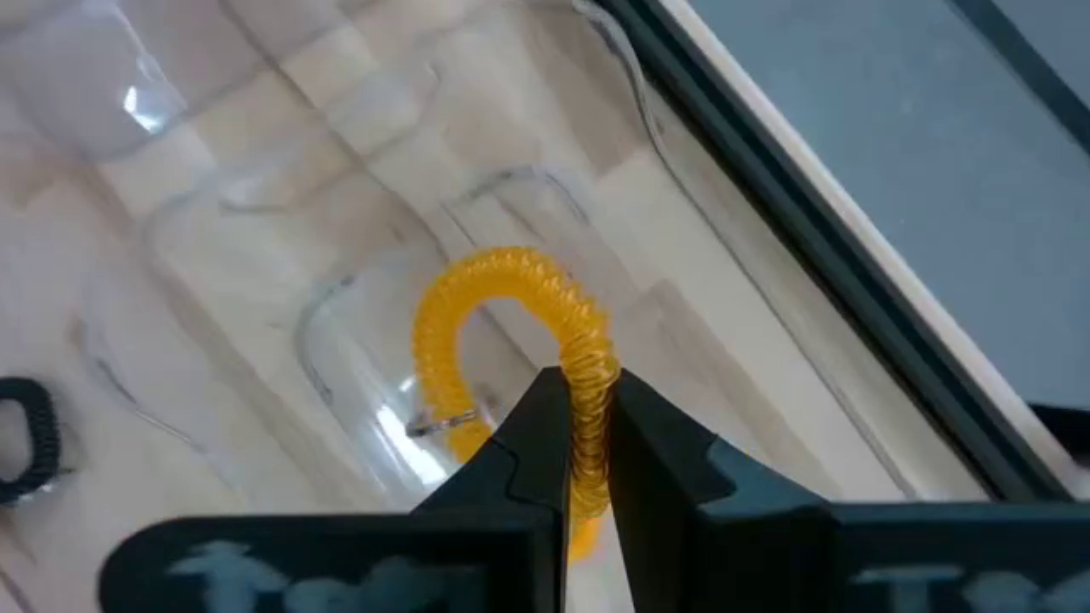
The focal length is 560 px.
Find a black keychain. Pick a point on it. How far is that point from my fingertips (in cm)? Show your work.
Where the fingertips would meet: pixel (595, 396), depth ≈ 10.9 cm
Black keychain: pixel (43, 470), depth ≈ 23.1 cm
Ahead = object depth - fingertip depth = 23.1 - 10.9 = 12.2 cm
Right of the fingertips ≈ -22.0 cm
Down from the fingertips ≈ 5.3 cm
Total distance = √(ahead² + right² + down²) = √(12.2² + (-22.0)² + 5.3²) = 25.7 cm
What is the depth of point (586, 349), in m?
0.104
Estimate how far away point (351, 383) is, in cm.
24.8
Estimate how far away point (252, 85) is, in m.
0.259
